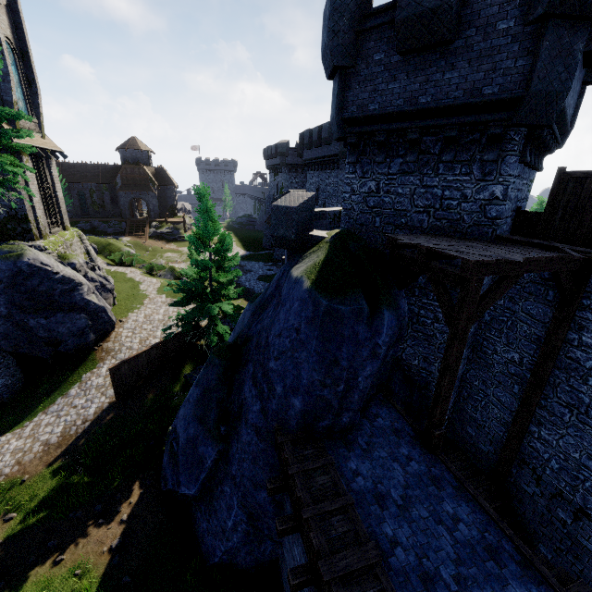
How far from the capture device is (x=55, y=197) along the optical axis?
21734 millimetres

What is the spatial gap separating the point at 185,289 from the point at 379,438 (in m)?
14.0

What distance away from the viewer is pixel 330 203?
29.5m

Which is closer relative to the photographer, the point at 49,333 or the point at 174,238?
the point at 49,333

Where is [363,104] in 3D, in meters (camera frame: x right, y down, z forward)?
(2.03, -5.73, 8.84)

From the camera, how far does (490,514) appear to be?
6172 mm

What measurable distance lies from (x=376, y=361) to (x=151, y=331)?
58.2ft

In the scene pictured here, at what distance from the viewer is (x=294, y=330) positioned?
28.1 feet

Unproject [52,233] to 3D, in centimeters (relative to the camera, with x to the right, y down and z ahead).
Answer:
(-1697, -435, 2061)

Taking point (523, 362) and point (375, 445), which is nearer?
point (375, 445)

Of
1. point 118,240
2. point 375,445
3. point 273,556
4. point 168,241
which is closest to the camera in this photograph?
point 375,445

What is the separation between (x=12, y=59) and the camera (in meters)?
17.9

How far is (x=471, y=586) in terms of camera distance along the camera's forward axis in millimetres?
5102

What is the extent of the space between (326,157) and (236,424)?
86.5 feet

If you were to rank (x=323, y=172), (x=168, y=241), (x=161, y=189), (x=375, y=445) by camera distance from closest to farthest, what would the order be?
(x=375, y=445) → (x=323, y=172) → (x=168, y=241) → (x=161, y=189)

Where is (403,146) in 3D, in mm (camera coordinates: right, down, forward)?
(3217, -4459, 8836)

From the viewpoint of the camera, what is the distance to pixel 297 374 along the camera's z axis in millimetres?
8297

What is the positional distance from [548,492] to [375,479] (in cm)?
548

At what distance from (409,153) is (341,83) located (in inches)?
119

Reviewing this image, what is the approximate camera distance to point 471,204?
26.4 feet

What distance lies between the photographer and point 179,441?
11.6 meters

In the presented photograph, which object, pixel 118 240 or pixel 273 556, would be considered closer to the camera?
pixel 273 556

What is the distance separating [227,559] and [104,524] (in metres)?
5.16
